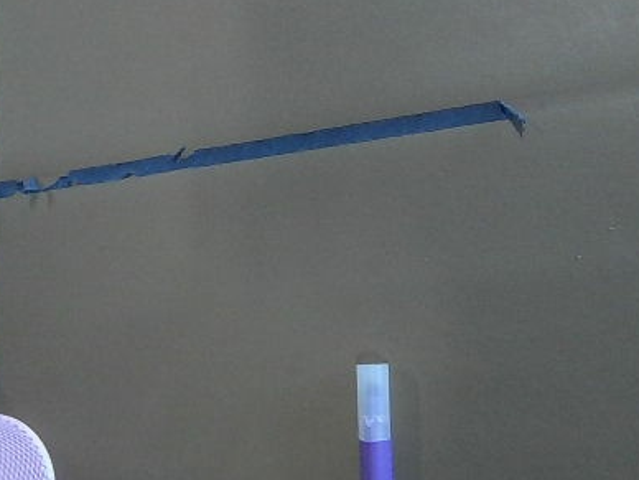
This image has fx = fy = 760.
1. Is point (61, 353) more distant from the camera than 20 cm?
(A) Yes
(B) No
A
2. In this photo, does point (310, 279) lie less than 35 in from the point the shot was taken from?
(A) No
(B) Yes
B
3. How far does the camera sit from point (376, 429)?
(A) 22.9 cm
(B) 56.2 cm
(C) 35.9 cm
C
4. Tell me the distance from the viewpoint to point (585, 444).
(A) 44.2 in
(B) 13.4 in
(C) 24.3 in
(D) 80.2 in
B
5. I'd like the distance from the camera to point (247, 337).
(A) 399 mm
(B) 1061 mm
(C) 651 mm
A
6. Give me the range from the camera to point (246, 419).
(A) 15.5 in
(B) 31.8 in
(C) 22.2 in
A
